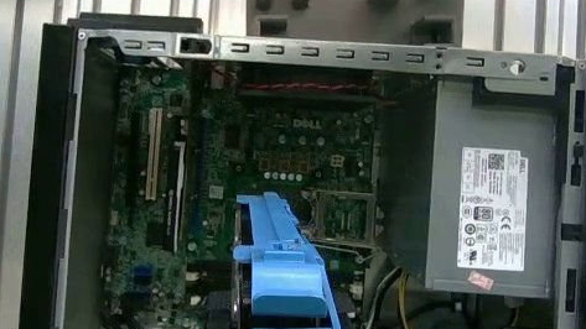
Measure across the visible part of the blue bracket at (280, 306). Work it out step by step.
True span ≈ 2.1 cm
Endpoints: (252, 309), (333, 301)
Span in the image = √((333 − 252)² + (309 − 301)²) = 81 px
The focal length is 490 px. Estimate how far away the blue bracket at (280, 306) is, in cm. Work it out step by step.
Distance = focal length × true span ÷ span in the image = 490 × 2.1 ÷ 81 = 12.7 cm
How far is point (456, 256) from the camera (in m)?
0.315
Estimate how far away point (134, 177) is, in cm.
46.5
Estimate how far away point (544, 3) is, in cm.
47.7
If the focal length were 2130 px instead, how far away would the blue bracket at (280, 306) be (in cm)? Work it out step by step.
Distance = focal length × true span ÷ span in the image = 2130 × 2.1 ÷ 81 = 55.2 cm
